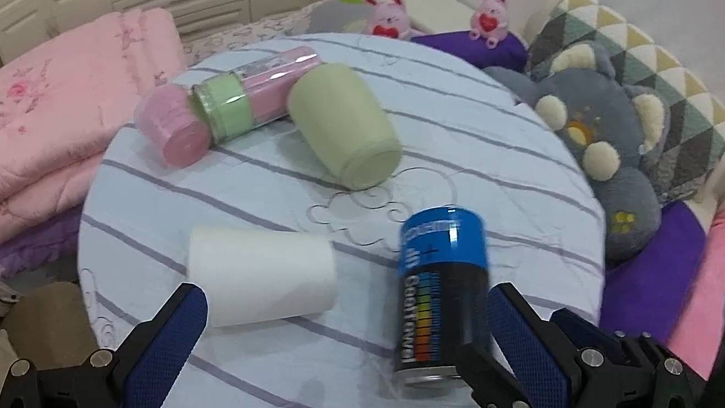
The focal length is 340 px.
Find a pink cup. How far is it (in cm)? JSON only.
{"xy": [164, 116], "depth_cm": 28.1}
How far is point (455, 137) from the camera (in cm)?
35.5
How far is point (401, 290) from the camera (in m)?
0.20
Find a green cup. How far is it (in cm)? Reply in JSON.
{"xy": [338, 114], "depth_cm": 27.8}
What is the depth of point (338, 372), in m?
0.20
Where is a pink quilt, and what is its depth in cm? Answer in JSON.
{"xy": [57, 124], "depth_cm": 60.2}
